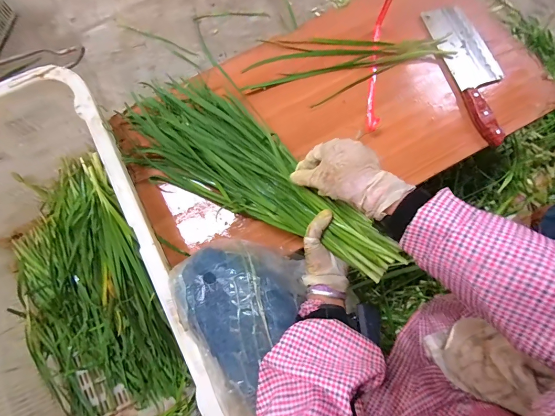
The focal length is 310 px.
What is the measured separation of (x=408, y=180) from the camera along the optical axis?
20.68 inches

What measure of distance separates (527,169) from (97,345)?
1.027 metres

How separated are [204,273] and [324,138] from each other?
0.322 m

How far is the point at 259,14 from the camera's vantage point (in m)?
0.973

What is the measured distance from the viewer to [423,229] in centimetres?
32.1

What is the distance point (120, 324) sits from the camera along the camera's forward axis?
2.081 ft

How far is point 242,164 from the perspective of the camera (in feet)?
1.603

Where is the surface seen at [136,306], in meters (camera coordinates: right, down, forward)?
(-0.285, 0.199, 0.635)

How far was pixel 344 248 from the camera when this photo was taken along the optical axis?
438 millimetres

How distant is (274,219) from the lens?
1.521 feet

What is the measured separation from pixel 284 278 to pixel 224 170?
0.190 metres

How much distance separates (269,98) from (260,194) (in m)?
0.210

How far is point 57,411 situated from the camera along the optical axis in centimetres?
66.7

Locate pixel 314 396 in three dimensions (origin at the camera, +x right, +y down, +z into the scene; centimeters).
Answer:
(3.8, 19.4, 32.1)

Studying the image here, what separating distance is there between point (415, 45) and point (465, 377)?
56.2 centimetres

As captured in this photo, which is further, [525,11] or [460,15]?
[525,11]

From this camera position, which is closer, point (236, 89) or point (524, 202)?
point (236, 89)

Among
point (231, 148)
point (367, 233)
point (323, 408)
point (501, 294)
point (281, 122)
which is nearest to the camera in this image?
point (501, 294)

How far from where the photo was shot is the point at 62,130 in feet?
2.008

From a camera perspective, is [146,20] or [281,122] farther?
[146,20]

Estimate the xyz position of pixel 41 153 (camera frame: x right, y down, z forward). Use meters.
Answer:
(-0.475, -0.109, 0.630)

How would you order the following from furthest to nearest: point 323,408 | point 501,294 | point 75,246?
1. point 75,246
2. point 323,408
3. point 501,294

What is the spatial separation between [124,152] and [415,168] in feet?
1.649
